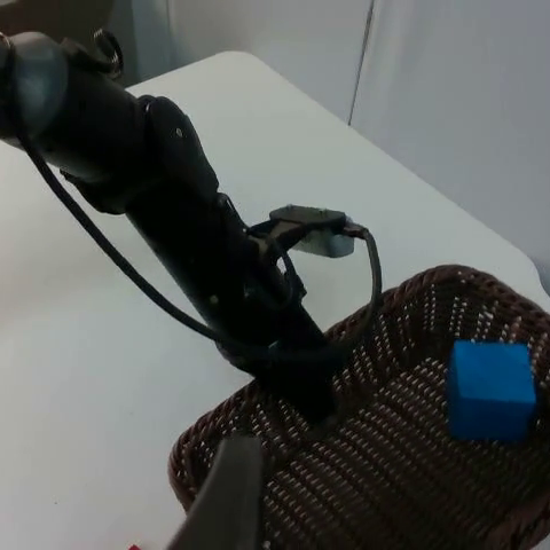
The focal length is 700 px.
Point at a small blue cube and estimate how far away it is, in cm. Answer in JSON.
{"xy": [492, 395], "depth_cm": 51.4}
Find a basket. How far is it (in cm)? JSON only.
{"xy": [379, 478], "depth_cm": 53.4}
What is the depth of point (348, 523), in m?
0.51
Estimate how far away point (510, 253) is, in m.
0.71
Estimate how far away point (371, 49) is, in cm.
74.7
